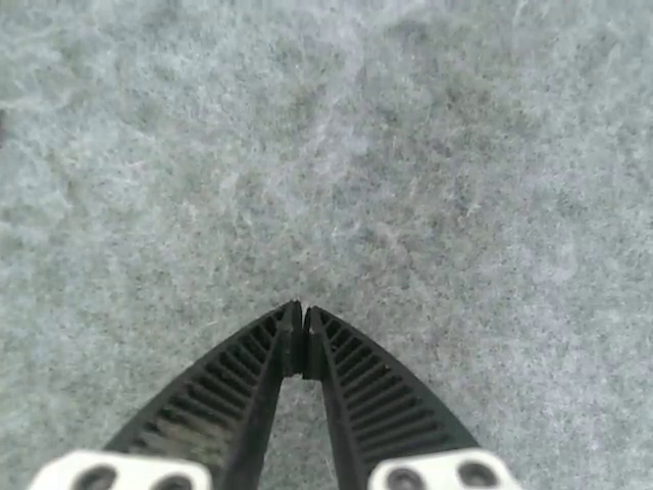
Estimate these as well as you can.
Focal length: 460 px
(1) How far is the surface at x=381, y=250 away from the surface at x=268, y=68?
A) 11 cm
B) 4 cm
C) 6 cm
Solution: C) 6 cm
(2) Depth of the surface at x=381, y=250 from the viewer?
A) 86 cm
B) 47 cm
C) 26 cm
D) 14 cm
Solution: D) 14 cm
(3) The surface at x=218, y=71 or the surface at x=630, y=146, which one's closer?
A) the surface at x=630, y=146
B) the surface at x=218, y=71
Solution: B) the surface at x=218, y=71
(4) how much further is the surface at x=524, y=175 than the surface at x=186, y=129 from the cam
A) 1 cm
B) 2 cm
Solution: B) 2 cm
(5) Depth estimate for the surface at x=268, y=68, please.
A) 13 cm
B) 24 cm
C) 77 cm
D) 43 cm
Solution: A) 13 cm
(6) Depth to the surface at x=112, y=239, please.
A) 20 cm
B) 32 cm
C) 12 cm
Solution: C) 12 cm
(7) If you stretched a string from the surface at x=112, y=239 straight to the surface at x=524, y=175, how long would it be?
A) 7 cm
B) 22 cm
C) 13 cm
D) 4 cm
Solution: C) 13 cm
